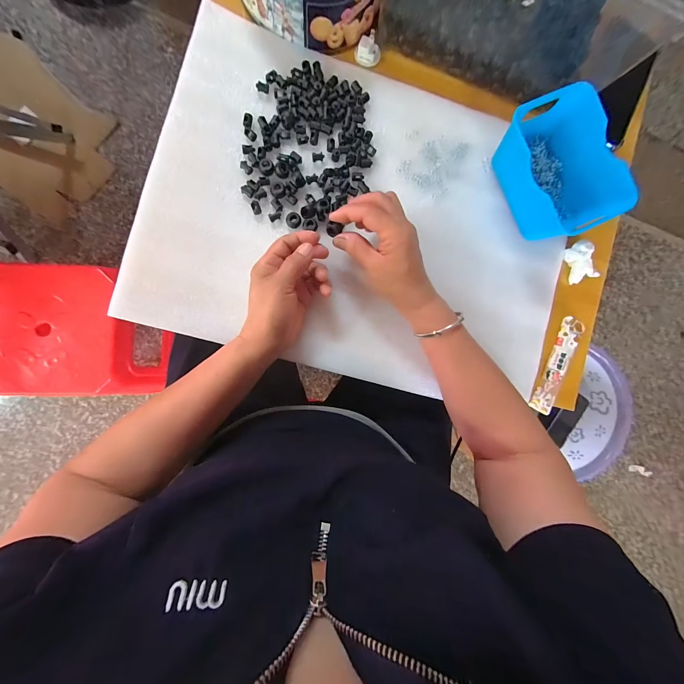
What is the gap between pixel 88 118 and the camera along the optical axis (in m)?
0.81

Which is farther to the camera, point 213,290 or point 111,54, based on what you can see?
point 111,54

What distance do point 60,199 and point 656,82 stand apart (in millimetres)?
1769

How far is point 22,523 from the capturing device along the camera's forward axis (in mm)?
230

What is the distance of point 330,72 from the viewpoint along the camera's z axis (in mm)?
353

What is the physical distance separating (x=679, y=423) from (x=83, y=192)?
6.395 feet

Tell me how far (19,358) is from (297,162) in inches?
24.48

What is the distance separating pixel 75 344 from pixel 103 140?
0.69m

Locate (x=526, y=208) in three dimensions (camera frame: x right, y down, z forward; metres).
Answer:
(0.221, -0.161, 0.347)

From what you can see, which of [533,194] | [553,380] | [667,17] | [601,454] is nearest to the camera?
[533,194]

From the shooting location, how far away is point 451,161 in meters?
0.37

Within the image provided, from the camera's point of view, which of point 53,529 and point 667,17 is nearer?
point 53,529

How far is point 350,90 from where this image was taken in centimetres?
35.3

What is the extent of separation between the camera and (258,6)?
0.34 m

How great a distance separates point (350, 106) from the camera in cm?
35.2

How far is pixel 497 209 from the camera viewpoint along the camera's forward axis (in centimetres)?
37.5

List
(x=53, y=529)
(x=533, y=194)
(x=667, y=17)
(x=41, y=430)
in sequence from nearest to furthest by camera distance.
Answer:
(x=53, y=529) → (x=533, y=194) → (x=667, y=17) → (x=41, y=430)

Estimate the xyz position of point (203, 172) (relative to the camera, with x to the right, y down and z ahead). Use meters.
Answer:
(-0.158, -0.192, 0.329)

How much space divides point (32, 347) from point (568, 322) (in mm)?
891

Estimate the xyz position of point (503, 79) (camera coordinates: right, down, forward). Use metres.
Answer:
(0.205, -0.333, 0.367)

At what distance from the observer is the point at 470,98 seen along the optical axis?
42.3 cm

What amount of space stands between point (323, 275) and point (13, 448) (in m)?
1.03
